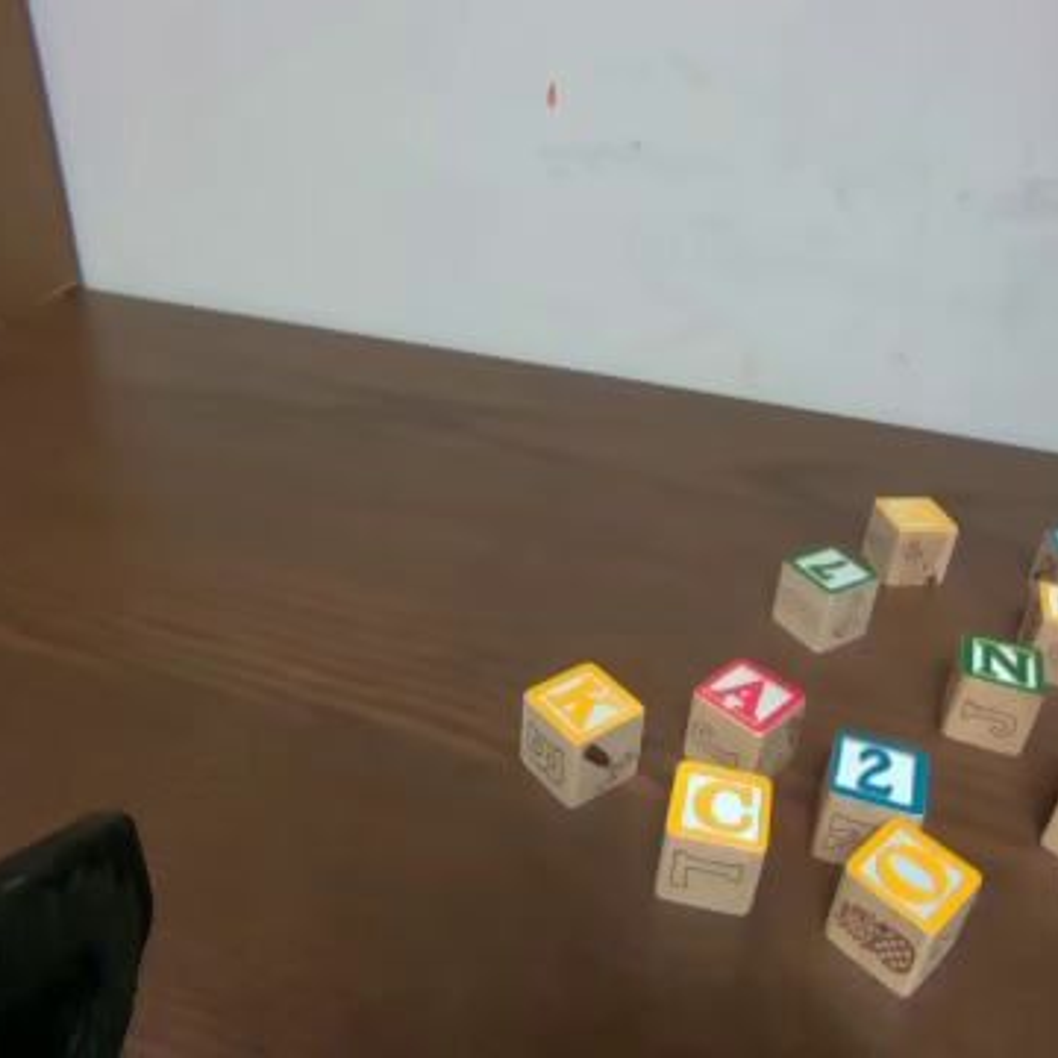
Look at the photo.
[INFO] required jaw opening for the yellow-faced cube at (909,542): 4 cm.
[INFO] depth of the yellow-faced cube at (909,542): 43 cm.
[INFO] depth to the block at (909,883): 26 cm.
